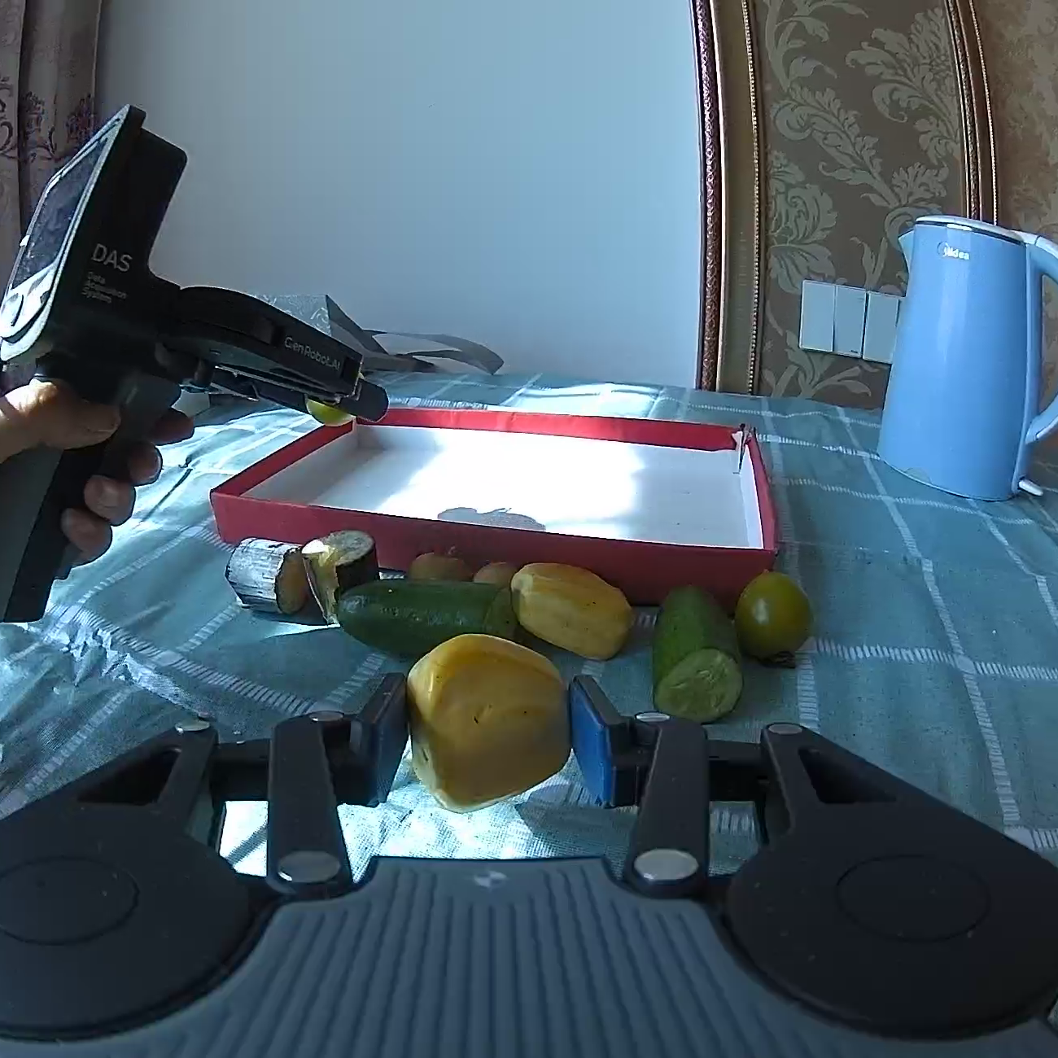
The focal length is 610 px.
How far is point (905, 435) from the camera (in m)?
0.43
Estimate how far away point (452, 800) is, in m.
0.12
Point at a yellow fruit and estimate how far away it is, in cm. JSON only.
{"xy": [487, 703], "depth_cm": 12.2}
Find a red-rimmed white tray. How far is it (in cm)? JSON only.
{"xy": [649, 504], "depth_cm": 37.6}
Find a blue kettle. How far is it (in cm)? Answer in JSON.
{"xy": [962, 417], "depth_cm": 37.9}
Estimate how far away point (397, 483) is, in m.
0.42
